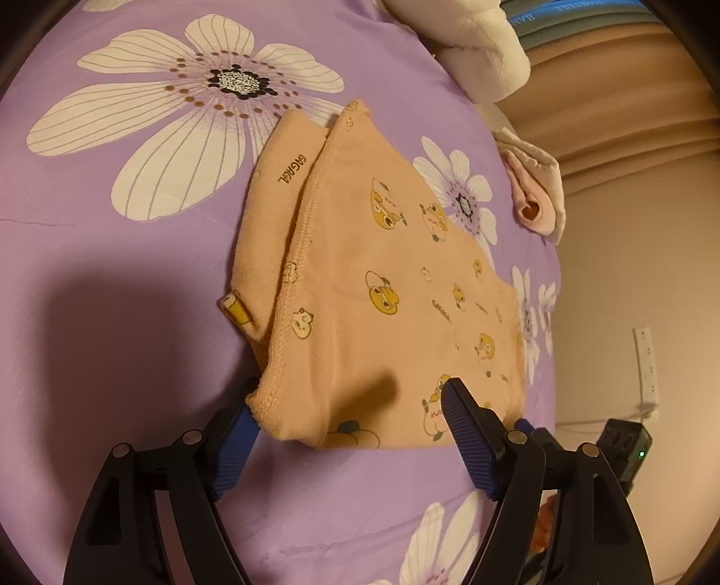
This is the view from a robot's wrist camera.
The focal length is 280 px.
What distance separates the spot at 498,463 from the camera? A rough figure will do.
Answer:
Approximately 65 mm.
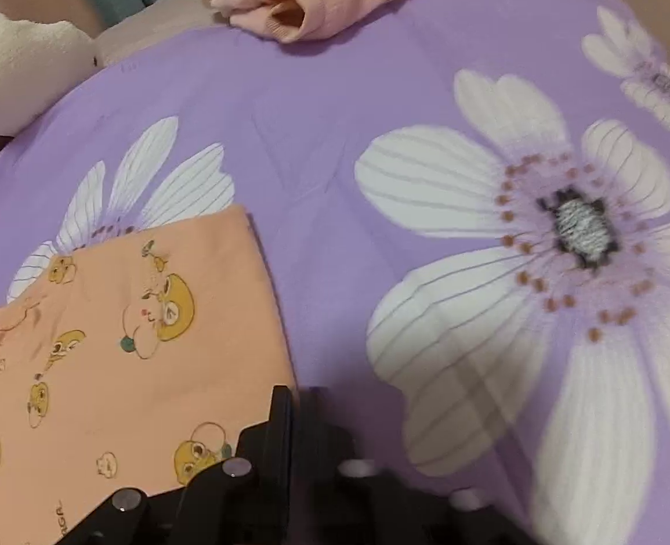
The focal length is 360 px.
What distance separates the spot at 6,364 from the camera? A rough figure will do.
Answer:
Approximately 161 mm.
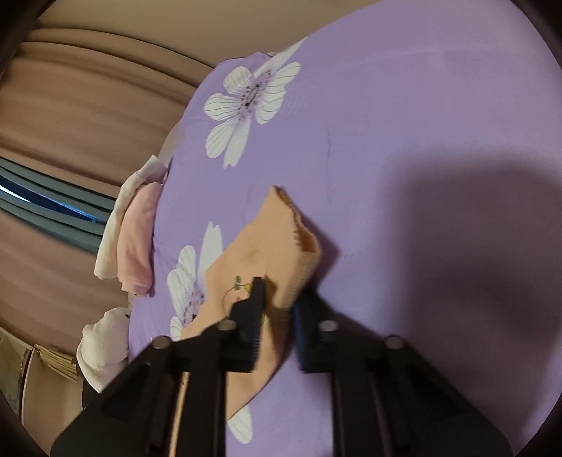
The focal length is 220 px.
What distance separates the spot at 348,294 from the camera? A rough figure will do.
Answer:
Approximately 89 mm.
